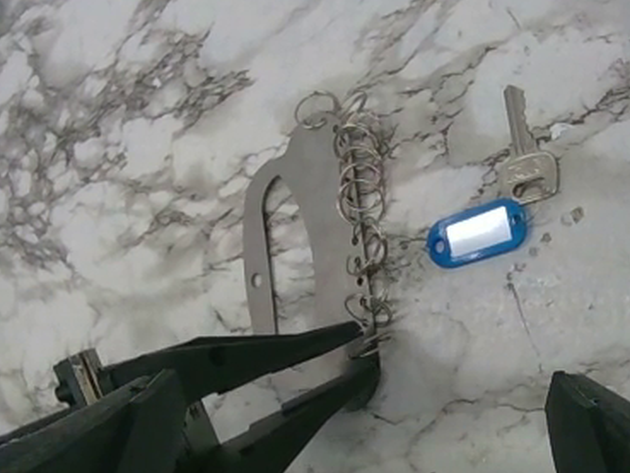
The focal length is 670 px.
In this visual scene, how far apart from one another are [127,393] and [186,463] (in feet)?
0.400

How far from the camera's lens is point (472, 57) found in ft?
0.993

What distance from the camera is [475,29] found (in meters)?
0.304

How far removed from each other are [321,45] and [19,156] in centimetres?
31.7

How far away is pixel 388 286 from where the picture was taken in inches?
12.36

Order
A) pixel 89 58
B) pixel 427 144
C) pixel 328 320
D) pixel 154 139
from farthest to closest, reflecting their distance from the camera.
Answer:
pixel 89 58 > pixel 154 139 > pixel 328 320 > pixel 427 144

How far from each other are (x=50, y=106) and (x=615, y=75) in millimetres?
431

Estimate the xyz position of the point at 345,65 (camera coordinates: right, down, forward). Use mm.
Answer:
(17, -86, 352)

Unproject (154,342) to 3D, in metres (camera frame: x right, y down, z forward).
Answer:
(-0.099, 0.067, 0.425)

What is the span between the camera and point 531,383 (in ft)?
0.853

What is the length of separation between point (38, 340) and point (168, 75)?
8.77 inches

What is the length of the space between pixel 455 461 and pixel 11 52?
515 millimetres

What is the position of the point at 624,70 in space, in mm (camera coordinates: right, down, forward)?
(120, -65, 256)

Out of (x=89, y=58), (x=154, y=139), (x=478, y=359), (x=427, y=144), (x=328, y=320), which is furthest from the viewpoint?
(x=89, y=58)

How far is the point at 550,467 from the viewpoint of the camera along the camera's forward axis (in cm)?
25.0

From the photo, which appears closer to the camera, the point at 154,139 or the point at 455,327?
the point at 455,327

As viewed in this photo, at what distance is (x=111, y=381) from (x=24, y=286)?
356 mm

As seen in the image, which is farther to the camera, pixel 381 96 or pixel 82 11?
pixel 82 11

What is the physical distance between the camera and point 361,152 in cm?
33.6

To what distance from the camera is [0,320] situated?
0.558m

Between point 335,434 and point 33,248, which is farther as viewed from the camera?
point 33,248

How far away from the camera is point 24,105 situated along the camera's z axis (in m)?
0.574

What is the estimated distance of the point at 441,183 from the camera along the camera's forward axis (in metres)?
0.304
